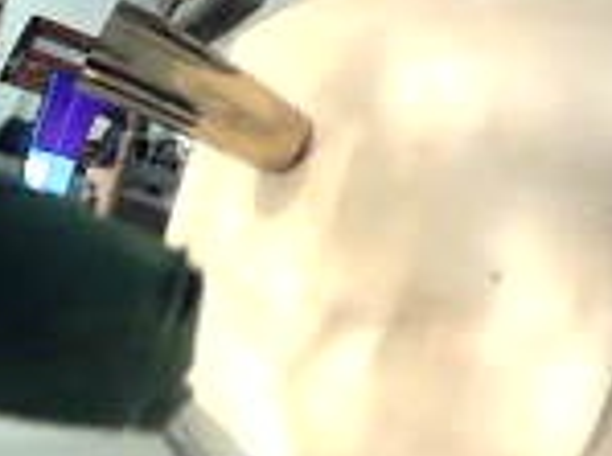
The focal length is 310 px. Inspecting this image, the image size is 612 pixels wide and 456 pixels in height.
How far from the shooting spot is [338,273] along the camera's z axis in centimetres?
33.1

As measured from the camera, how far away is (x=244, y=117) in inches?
13.81

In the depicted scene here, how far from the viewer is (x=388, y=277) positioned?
0.29 metres

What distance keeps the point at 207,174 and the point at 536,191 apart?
21.36 inches

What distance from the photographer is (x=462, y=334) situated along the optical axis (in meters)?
0.23

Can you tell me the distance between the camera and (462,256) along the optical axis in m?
0.25

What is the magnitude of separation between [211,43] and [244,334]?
3124 millimetres

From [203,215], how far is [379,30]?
16.67 inches

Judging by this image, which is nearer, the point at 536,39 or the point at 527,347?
the point at 527,347

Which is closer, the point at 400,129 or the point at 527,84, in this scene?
the point at 527,84

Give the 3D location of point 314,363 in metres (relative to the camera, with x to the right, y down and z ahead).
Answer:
(0.008, 0.149, 0.318)

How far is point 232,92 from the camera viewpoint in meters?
0.34

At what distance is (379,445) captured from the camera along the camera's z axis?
242 mm

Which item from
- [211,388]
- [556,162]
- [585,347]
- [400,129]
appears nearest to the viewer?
[585,347]

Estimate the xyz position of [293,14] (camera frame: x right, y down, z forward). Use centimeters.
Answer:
(-2.8, -43.7, 56.9)

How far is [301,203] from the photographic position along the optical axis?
399 mm

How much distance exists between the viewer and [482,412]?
0.644ft

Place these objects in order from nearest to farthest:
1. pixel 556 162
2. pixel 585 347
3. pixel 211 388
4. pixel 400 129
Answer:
pixel 585 347
pixel 556 162
pixel 400 129
pixel 211 388

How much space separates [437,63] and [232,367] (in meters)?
0.47

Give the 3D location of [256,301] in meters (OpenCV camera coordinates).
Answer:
(-0.068, 0.099, 0.406)

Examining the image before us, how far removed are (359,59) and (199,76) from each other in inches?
8.68

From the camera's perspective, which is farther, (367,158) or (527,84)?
(367,158)

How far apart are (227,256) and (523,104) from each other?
433mm
